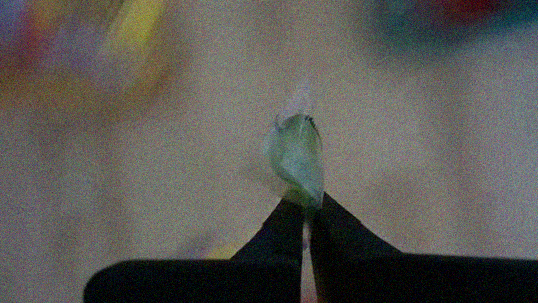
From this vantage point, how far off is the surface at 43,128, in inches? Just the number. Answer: 7.2
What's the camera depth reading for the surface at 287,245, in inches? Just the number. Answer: 2.5
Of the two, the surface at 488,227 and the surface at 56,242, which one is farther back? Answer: surface at 488,227
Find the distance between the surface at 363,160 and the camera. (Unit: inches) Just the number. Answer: 8.2
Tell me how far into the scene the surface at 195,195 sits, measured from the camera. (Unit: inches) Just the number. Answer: 7.6
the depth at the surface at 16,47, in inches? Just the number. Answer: 7.1
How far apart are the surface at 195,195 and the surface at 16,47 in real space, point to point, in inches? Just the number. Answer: 6.0
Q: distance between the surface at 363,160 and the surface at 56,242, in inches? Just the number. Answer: 8.8
